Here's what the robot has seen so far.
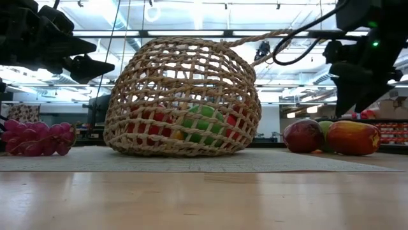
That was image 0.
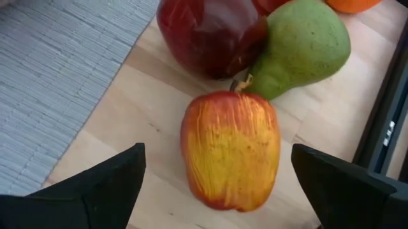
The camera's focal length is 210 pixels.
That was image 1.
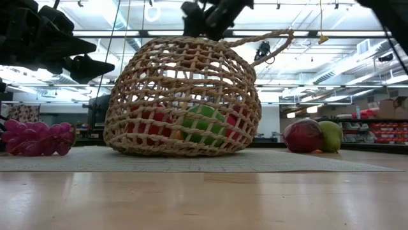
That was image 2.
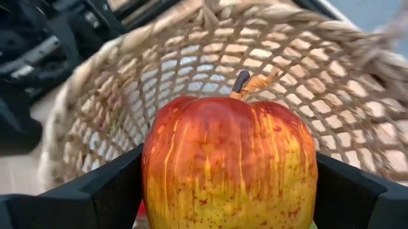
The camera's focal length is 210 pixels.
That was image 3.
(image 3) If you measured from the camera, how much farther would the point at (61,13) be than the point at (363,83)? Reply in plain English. 5.2 cm behind.
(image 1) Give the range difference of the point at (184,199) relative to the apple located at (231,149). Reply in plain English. The point at (184,199) sits 5.1 cm further back.
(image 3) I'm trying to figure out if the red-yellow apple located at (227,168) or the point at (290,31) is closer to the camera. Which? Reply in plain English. That's the red-yellow apple located at (227,168).
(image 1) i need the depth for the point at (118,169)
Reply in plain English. It's roughly 7.6 cm from the lens.
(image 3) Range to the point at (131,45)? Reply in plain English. About 14.0 cm from the camera.
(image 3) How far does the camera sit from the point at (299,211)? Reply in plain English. 7.4 cm from the camera.
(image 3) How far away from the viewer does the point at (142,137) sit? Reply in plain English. Looks like 34.6 cm.
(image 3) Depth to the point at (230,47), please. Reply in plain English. It's about 24.9 cm away.
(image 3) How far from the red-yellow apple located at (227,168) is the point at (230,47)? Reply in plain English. It comes to 20.9 cm.
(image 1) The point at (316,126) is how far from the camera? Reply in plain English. Depth: 21.6 cm.
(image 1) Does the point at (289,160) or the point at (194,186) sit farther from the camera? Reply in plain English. Probably the point at (289,160).
